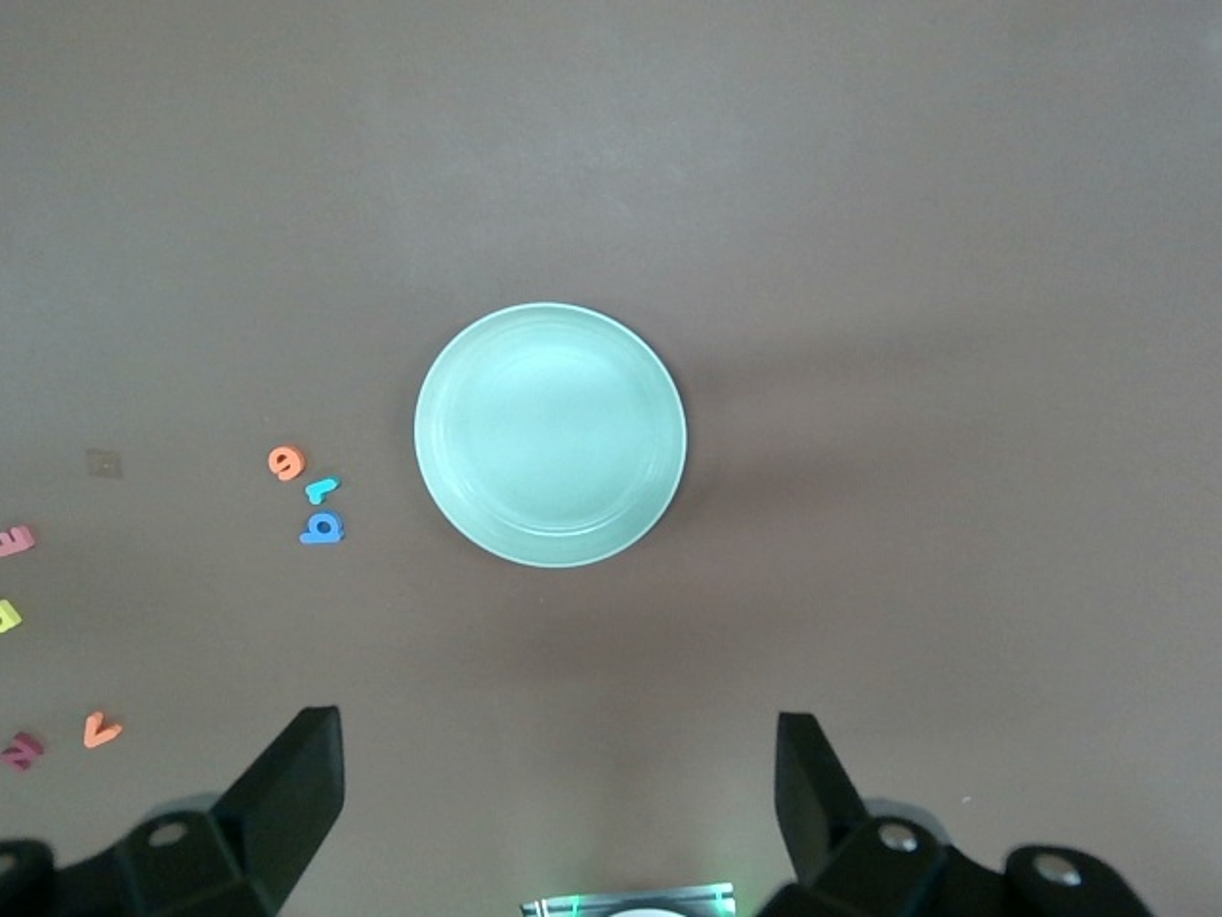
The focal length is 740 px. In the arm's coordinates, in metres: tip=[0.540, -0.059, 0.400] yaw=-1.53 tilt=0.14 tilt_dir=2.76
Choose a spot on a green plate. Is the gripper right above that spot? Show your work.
Green plate: pixel (550, 436)
Spot straight below the gripper: (627, 410)
Error right in the image ≈ -0.058 m
Error up in the image ≈ -0.020 m
Image right, in the arm's axes = (cos(yaw), sin(yaw)) = (cos(-1.53), sin(-1.53)) = (0.041, -0.999)
Image up, in the arm's axes = (-sin(yaw), cos(yaw)) = (0.999, 0.041)
Move = error right * image right + error up * image up = -0.058 * (0.041, -0.999) + (-0.020) * (0.999, 0.041) = (-0.022, 0.057) m
Goal = tip + move = (0.540, -0.059) + (-0.022, 0.057) = (0.518, -0.002) m
Length of the move = sqrt((-0.022)^2 + 0.057^2) = 0.061 m
Lined up (within 0.02 m)? 0.061 >= 0.02, so no
